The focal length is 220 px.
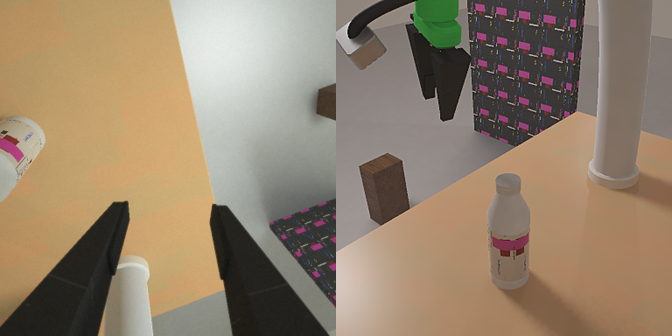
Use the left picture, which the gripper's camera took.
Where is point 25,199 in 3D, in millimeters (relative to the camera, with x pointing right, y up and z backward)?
(-209, -47, -318)

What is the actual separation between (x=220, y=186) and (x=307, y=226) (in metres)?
0.801

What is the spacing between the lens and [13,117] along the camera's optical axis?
255mm

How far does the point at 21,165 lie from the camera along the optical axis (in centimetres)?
21.2

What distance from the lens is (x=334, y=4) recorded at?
1.073m

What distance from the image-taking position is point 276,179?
1576 mm

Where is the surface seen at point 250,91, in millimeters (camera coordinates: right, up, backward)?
(464, 428, -1207)

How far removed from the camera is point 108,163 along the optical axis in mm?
316

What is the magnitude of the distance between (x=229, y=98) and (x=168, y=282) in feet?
3.350

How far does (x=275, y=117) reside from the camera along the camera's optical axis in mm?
1320

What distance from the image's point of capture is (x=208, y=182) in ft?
1.215

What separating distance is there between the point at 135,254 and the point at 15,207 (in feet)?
0.722

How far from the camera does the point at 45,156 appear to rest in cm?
29.3

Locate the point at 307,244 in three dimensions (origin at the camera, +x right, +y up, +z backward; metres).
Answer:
(1.011, -0.554, -1.557)

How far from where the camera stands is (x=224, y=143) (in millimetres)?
1336
